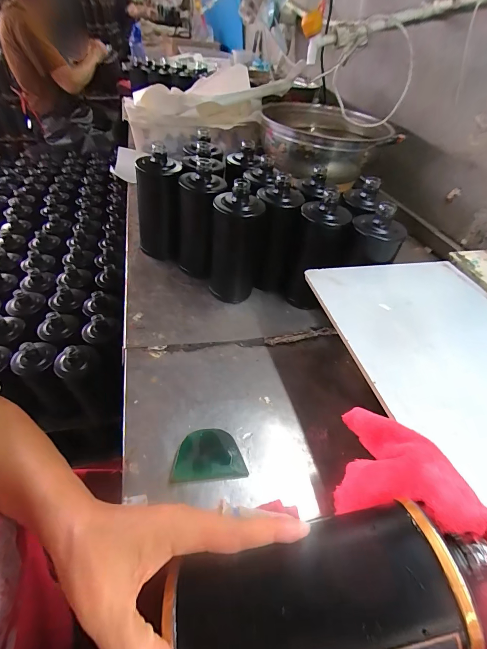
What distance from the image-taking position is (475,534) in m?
0.207

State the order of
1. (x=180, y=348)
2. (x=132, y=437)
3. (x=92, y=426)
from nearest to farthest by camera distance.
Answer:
(x=132, y=437) < (x=180, y=348) < (x=92, y=426)

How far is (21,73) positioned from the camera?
4.977 feet

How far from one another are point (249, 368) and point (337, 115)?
2.689 ft

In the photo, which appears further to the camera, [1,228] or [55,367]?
[1,228]

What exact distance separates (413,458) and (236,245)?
15.53 inches

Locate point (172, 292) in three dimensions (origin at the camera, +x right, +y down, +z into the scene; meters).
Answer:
(-0.125, -0.057, 0.570)

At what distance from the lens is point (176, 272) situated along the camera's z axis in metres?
0.612

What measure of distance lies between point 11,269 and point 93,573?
34.75 inches

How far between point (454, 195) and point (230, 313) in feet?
1.954

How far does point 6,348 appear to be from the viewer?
63.6 cm

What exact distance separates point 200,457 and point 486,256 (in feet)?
1.684

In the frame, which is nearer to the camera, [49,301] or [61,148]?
[49,301]

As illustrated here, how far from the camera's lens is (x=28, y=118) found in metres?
1.600

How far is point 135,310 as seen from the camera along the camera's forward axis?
52.2 cm

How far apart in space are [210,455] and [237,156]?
53.2 centimetres

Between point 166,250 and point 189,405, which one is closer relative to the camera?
point 189,405

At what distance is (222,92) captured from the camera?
79.2cm

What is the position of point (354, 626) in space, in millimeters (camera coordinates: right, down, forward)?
(57, 156, 167)

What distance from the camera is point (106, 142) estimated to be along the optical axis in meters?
1.607

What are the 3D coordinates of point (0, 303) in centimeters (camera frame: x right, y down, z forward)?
(-54.9, -4.7, 72.9)

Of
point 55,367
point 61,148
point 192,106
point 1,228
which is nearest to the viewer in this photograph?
point 55,367

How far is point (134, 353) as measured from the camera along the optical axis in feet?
1.510
